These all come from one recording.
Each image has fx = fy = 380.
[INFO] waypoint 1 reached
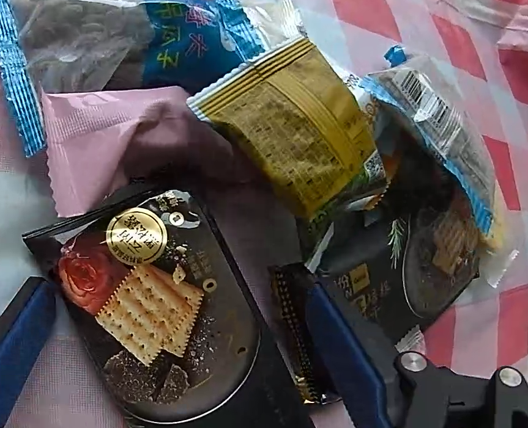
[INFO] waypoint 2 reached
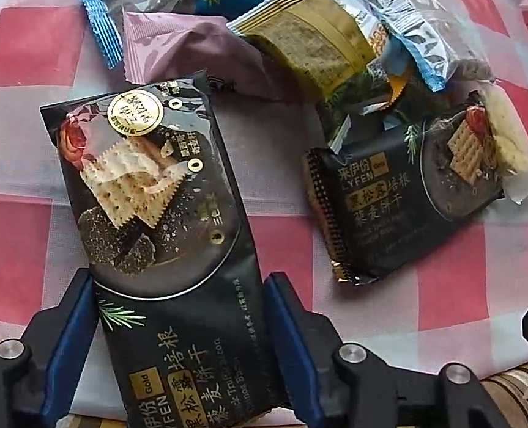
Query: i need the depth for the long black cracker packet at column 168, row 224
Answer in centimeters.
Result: 11.4 centimetres.
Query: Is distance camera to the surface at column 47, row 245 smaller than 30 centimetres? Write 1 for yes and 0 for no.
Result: 1
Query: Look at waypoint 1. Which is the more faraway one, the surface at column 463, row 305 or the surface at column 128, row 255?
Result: The surface at column 463, row 305.
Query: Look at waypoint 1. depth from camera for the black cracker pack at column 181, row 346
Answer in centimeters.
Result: 10.9 centimetres.
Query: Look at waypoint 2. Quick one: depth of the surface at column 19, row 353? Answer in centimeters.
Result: 6.8 centimetres.
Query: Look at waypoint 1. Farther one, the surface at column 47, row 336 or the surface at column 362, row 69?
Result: The surface at column 362, row 69.
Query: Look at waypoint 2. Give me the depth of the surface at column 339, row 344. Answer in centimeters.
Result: 9.1 centimetres.
